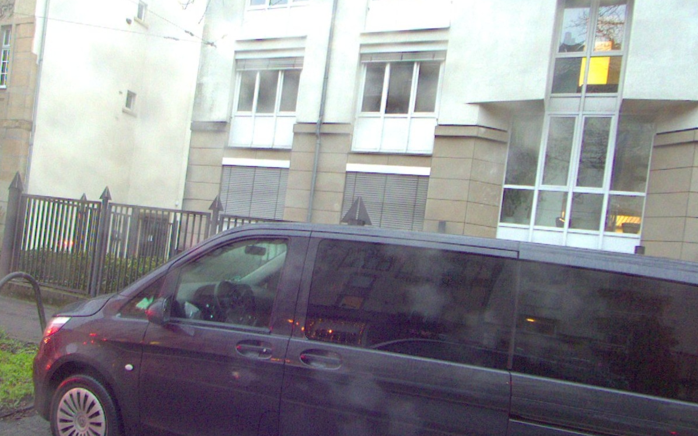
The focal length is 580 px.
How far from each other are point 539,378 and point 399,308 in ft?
2.46

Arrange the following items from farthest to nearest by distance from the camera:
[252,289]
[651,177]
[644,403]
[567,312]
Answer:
[651,177] > [252,289] > [567,312] > [644,403]

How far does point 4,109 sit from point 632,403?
22.3 m

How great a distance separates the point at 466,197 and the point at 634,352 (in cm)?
1136

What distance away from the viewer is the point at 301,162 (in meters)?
15.5

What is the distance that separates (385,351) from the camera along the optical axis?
10.1ft

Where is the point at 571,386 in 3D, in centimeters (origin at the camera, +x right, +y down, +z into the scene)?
(102, 76, 278)

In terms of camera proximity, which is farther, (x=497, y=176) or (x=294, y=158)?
(x=294, y=158)

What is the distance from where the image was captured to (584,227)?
625 inches

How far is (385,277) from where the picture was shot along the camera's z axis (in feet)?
10.6

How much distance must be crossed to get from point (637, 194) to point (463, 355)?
15412mm

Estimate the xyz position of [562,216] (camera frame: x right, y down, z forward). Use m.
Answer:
(5.17, 0.00, 15.08)

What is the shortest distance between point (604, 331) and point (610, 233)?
11.6m

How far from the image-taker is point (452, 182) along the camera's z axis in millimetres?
14123

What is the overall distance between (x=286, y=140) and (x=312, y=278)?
12936 mm

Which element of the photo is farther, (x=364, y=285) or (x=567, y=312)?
(x=364, y=285)

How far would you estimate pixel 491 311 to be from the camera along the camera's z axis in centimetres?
301

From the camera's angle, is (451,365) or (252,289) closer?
(451,365)

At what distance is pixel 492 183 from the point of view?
14.2 meters

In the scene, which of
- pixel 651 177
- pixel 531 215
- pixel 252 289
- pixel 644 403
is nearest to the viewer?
pixel 644 403

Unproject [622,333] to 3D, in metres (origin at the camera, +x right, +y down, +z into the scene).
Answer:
(1.27, 0.53, 2.87)

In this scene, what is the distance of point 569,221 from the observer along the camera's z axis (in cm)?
1379

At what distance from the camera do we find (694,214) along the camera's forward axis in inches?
493
